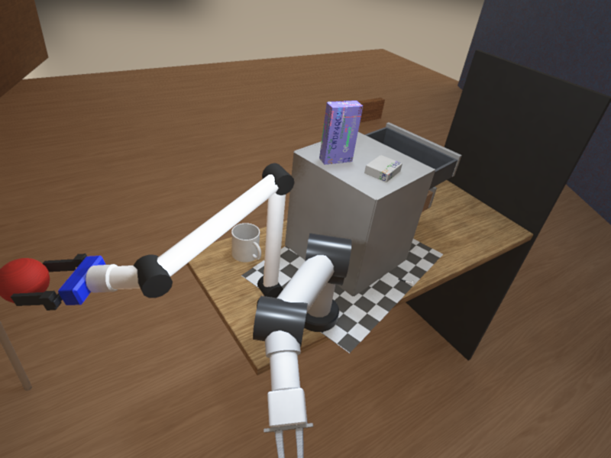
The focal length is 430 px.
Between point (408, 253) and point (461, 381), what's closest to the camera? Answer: point (408, 253)
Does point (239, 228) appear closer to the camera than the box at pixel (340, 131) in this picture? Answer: no
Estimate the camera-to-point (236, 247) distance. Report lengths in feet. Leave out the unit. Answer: 4.5
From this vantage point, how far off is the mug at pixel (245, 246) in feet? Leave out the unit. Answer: 4.4
